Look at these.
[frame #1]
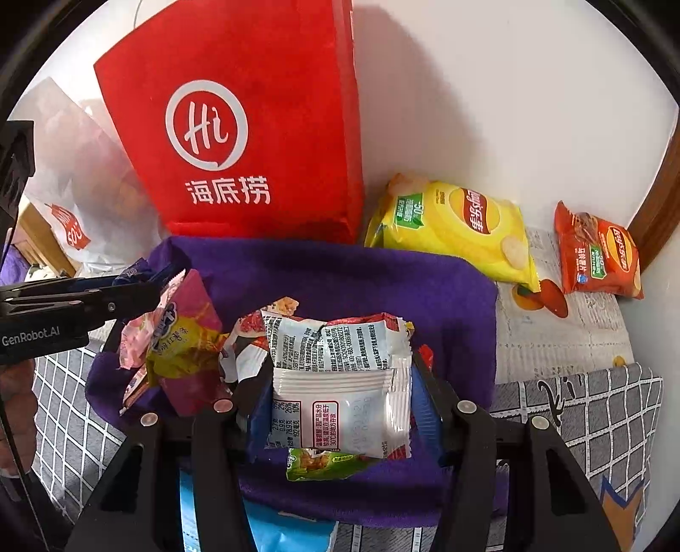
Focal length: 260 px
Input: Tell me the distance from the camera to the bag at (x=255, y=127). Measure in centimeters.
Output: That's 15.2 cm.
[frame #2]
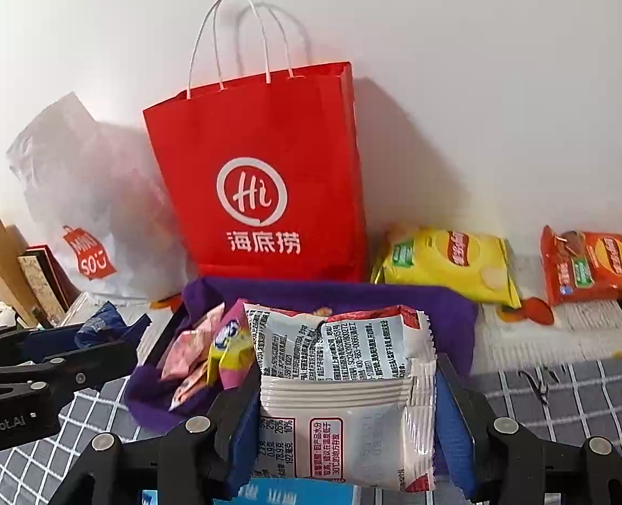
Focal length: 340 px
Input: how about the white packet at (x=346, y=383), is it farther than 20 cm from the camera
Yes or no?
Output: no
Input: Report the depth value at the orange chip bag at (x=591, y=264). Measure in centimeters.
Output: 34.1 cm or so.
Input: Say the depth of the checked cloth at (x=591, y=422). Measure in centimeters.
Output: Its depth is about 21.1 cm.
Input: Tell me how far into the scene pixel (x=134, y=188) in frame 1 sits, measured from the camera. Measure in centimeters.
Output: Depth: 22.6 cm.
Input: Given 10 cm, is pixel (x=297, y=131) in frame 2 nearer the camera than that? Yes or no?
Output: no
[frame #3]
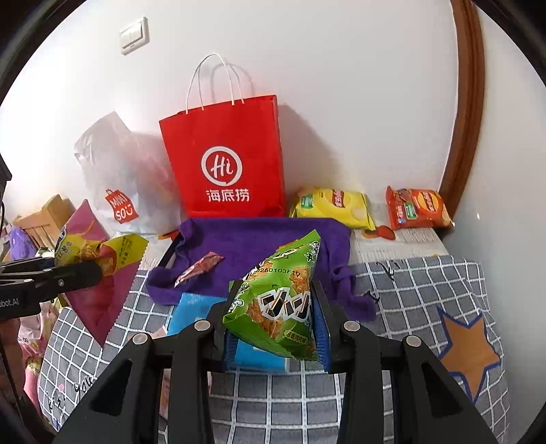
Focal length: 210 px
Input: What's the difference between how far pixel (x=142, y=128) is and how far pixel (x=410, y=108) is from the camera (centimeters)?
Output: By about 6.2 cm.
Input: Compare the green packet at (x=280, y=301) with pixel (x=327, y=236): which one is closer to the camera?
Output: Going with the green packet at (x=280, y=301).
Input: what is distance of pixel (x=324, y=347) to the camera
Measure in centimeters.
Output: It's about 7.3 cm away.
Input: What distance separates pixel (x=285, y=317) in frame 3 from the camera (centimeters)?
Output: 8.4 cm, roughly.
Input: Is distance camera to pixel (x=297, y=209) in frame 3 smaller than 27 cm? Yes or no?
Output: no
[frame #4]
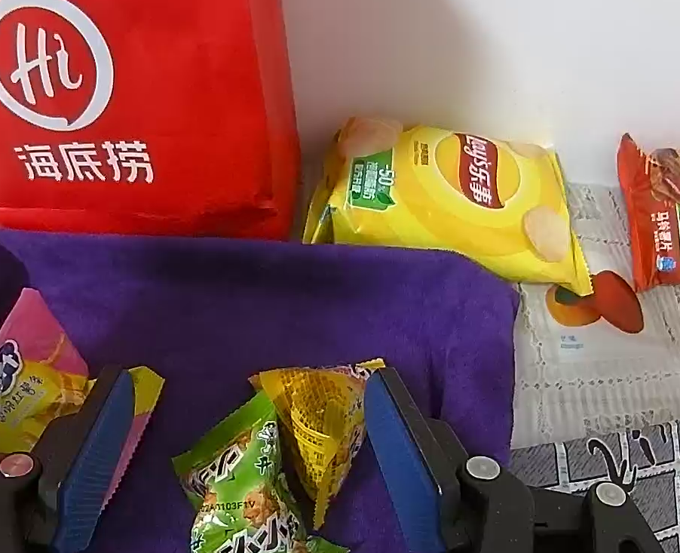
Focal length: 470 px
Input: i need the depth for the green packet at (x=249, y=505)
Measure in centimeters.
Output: I'd estimate 15.5 cm.
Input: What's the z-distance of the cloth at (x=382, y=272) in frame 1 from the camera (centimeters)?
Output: 22.8 cm, roughly.
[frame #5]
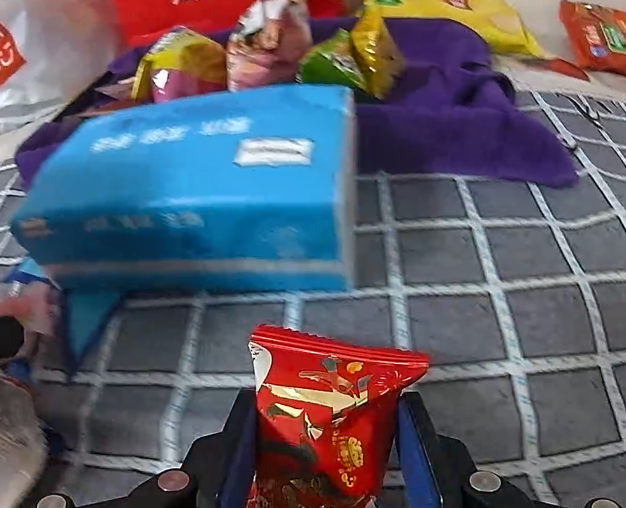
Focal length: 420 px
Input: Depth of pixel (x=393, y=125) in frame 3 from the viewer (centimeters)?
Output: I'd estimate 38.7 cm.
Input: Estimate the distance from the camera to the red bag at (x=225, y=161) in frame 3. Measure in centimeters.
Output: Somewhere near 37.1 cm.
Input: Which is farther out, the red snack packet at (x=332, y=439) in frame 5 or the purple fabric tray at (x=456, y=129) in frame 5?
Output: I think the purple fabric tray.
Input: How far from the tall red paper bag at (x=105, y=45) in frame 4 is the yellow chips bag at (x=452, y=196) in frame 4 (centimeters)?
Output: The distance is about 20.9 cm.
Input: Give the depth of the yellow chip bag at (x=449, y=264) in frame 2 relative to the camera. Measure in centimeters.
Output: 38.6 cm, roughly.
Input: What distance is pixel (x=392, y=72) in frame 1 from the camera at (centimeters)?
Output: Maybe 18.5 cm.
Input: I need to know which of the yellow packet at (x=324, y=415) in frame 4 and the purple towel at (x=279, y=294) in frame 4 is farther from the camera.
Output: I'd go with the purple towel.
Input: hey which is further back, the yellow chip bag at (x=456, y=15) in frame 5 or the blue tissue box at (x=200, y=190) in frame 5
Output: The yellow chip bag is more distant.
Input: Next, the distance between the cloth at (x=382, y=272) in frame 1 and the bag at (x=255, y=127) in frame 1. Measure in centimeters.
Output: About 15.8 cm, straight-line.
